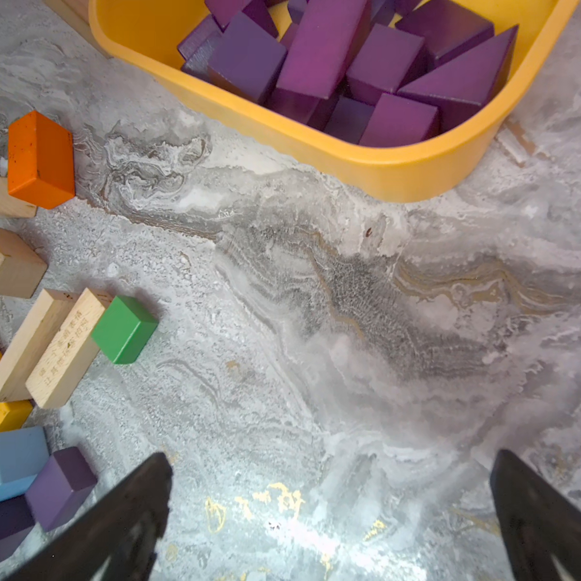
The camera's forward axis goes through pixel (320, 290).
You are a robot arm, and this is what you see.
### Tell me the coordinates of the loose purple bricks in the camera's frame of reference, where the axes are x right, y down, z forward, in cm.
[-15.8, 11.3, 19.6]

